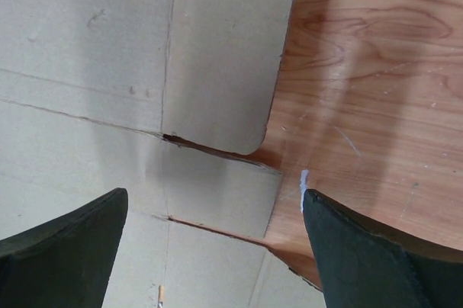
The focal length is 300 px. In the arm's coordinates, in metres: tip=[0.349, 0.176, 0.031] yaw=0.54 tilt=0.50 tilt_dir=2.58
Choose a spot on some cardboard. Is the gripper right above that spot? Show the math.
Cardboard: pixel (168, 54)
Spot straight below the gripper: (211, 180)
Gap right in the picture: about -0.019 m
Gap up in the picture: about 0.065 m
Picture right, in the arm's axes = (cos(yaw), sin(yaw)) = (cos(0.54), sin(0.54)) = (0.858, 0.514)
Picture up, in the arm's axes = (-sin(yaw), cos(yaw)) = (-0.514, 0.858)
Move = gap right * picture right + gap up * picture up = -0.019 * (0.858, 0.514) + 0.065 * (-0.514, 0.858) = (-0.050, 0.046) m
New position = tip + move = (0.349, 0.176) + (-0.050, 0.046) = (0.299, 0.222) m
Length of the move = sqrt((-0.050)^2 + 0.046^2) = 0.068 m
Lined up (within 0.02 m)? 0.068 >= 0.02, so no
